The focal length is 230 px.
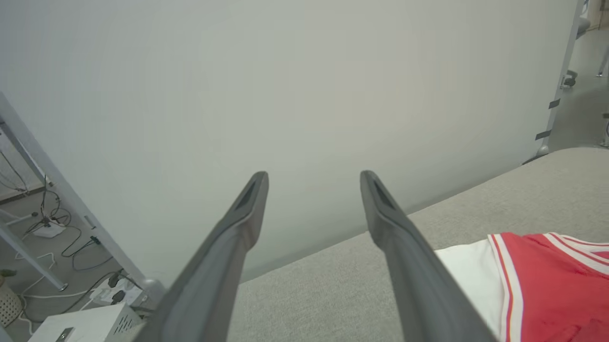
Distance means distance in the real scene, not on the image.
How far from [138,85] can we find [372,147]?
47.1 centimetres

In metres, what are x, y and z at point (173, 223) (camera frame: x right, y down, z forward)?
(-0.286, 0.132, 0.504)

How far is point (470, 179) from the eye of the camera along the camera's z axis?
2.129ft

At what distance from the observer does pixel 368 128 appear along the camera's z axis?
0.51 m

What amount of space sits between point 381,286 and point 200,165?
38.2 cm

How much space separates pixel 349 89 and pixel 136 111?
1.290ft

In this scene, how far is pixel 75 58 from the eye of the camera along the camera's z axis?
0.34 meters

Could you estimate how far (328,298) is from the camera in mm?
295

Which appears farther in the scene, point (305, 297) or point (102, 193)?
point (102, 193)

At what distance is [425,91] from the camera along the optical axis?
1.656 ft

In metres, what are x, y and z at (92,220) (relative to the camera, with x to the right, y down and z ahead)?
(-0.433, 0.118, 0.460)

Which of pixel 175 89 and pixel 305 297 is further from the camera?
pixel 175 89

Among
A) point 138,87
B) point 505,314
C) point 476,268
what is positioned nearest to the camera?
point 505,314

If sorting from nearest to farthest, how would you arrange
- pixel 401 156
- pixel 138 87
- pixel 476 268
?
1. pixel 476 268
2. pixel 138 87
3. pixel 401 156

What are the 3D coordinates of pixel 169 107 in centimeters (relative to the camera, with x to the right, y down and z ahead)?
(-23.8, -10.0, 40.6)

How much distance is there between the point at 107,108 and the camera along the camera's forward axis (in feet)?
1.26

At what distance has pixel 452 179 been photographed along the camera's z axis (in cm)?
63.1

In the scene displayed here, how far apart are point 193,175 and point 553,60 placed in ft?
2.97

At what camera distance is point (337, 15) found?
40.4 centimetres

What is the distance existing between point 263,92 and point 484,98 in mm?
525

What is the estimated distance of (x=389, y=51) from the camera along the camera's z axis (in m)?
0.45

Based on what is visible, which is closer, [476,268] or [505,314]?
[505,314]

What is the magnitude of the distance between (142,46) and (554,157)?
2.668 ft
